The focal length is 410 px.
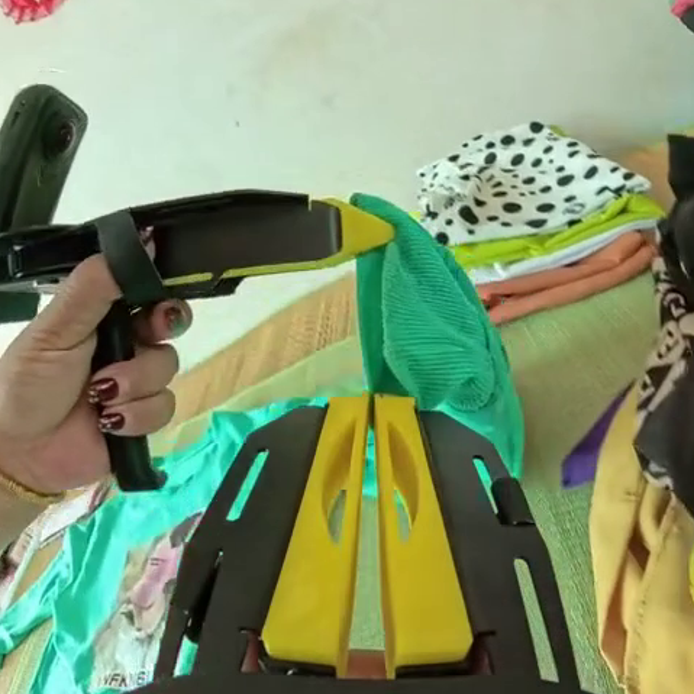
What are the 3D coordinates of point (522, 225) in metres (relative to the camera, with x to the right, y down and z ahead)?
(0.200, -0.145, 0.439)

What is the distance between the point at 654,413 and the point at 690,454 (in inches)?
2.98

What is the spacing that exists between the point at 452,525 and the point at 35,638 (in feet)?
3.054

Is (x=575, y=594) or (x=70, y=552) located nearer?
(x=575, y=594)

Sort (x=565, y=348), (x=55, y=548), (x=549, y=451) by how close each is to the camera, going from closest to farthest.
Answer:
(x=549, y=451) < (x=565, y=348) < (x=55, y=548)

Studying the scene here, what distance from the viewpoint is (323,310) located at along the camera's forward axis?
2.703 feet

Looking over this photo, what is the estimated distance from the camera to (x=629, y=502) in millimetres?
211

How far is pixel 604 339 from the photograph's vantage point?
1.220 ft

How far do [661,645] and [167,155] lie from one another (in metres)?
1.042

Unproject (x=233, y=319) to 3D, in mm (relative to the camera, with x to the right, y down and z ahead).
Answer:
(-277, -71, 985)

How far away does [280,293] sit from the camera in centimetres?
94.4

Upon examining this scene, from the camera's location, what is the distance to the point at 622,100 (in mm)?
628

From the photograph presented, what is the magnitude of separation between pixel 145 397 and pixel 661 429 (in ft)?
0.865

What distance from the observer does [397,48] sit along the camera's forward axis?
65.9 centimetres

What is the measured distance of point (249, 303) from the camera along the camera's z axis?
0.960 metres

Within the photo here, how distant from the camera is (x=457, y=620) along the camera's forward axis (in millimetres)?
56

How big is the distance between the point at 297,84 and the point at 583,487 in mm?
810

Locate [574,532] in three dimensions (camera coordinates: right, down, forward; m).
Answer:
(0.168, 0.131, 0.249)

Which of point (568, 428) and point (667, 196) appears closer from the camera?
point (568, 428)

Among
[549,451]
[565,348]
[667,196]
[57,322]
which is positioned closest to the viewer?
[57,322]

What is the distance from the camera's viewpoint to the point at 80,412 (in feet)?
0.497

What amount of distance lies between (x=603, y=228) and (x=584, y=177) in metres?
0.092
